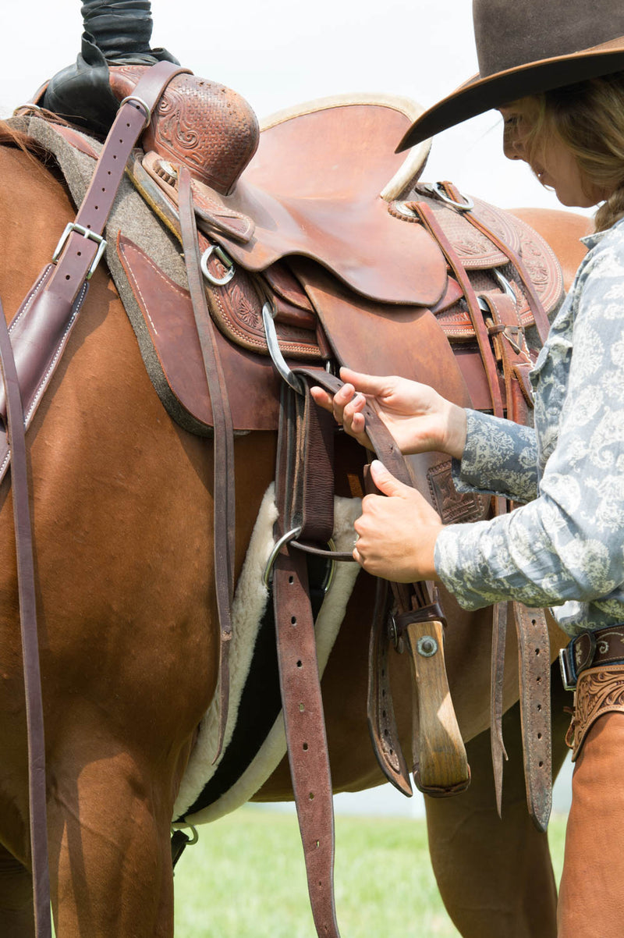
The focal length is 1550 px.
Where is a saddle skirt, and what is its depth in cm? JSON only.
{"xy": [279, 254], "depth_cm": 160.6}
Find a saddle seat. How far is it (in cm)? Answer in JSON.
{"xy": [326, 199], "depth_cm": 192.5}
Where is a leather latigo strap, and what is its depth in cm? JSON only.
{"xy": [222, 438], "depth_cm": 151.0}
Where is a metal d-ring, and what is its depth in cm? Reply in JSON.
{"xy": [278, 352], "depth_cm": 157.9}
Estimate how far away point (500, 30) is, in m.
1.386
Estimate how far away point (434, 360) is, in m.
1.715
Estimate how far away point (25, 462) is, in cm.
138.9
